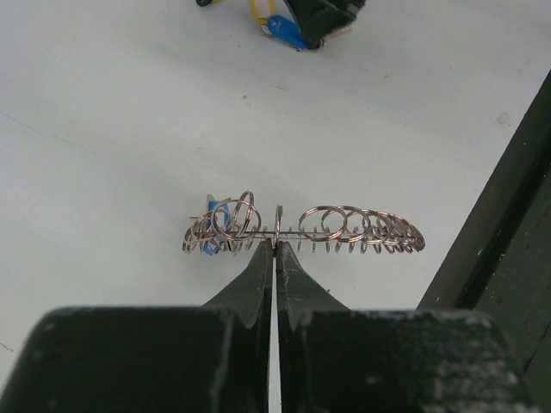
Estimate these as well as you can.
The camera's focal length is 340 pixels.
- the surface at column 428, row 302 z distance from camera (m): 0.31
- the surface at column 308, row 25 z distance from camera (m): 0.30
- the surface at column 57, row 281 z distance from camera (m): 0.32
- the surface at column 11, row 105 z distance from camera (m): 0.35
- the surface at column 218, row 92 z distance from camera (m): 0.34
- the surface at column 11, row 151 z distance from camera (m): 0.34
